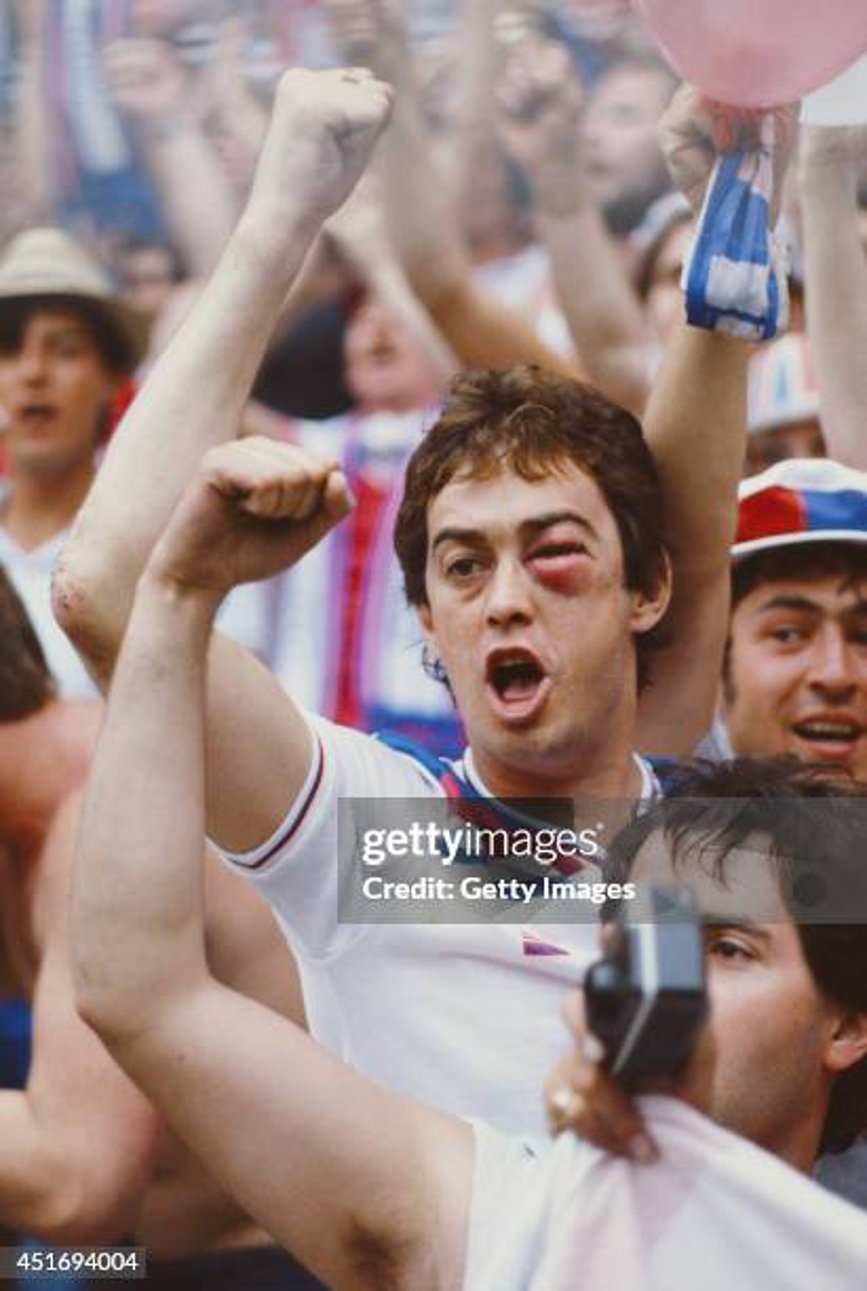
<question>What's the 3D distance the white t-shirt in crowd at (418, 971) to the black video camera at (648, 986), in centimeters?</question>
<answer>about 51.1 cm</answer>
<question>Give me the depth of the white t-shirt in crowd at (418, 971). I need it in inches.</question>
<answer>about 103.3 in</answer>
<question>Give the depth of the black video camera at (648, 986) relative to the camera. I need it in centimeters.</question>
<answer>about 213.4 cm</answer>
